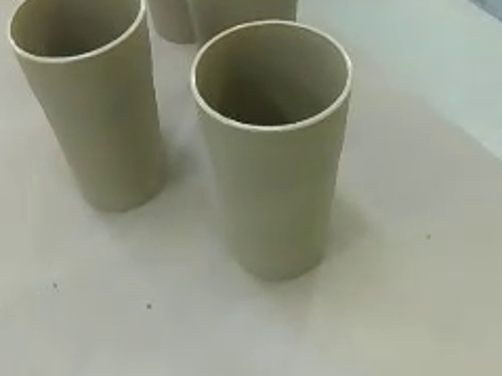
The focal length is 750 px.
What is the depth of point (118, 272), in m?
0.53
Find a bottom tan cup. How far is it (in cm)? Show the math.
Position in the image: (272, 78)
Opposite edges: (208, 150), (341, 150)
Span in pixels = 341 − 208 = 133 px
Actual span ≈ 7.3 cm
Depth = focal length × actual span / span in pixels = 750 × 7.3 / 133 = 41.2 cm
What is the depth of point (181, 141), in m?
0.58
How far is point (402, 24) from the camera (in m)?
1.91
